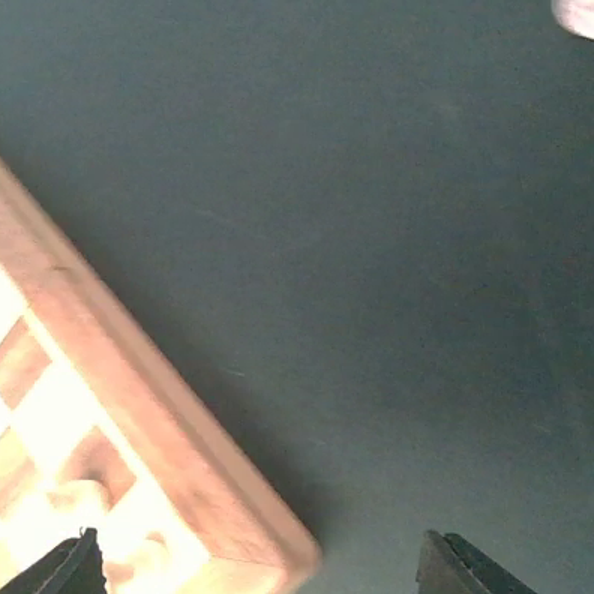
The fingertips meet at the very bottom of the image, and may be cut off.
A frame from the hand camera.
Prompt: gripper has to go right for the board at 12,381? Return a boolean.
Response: False

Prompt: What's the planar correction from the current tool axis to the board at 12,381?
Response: Left 9.5 cm; down 3.5 cm

